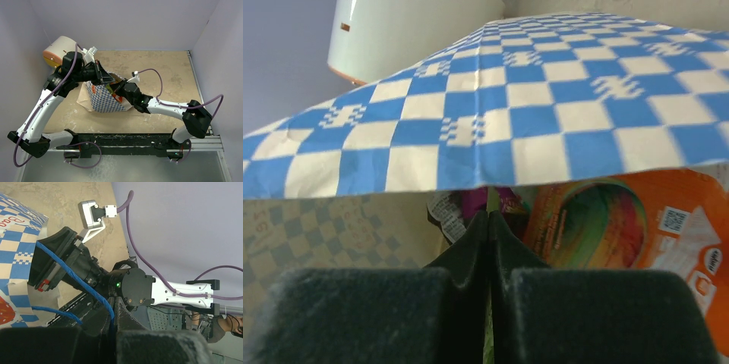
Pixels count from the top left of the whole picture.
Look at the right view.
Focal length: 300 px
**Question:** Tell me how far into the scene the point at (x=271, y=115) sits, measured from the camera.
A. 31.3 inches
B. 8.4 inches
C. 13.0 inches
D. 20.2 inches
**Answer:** D

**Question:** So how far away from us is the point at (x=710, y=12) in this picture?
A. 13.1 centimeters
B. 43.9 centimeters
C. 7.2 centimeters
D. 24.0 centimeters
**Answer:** D

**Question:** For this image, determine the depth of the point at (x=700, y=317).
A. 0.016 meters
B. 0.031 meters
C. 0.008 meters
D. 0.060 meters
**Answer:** B

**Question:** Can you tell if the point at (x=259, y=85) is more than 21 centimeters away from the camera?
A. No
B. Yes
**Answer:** B

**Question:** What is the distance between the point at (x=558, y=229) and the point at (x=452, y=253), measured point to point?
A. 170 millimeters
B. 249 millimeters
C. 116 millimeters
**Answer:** C

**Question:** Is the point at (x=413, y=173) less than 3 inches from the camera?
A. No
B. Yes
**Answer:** A

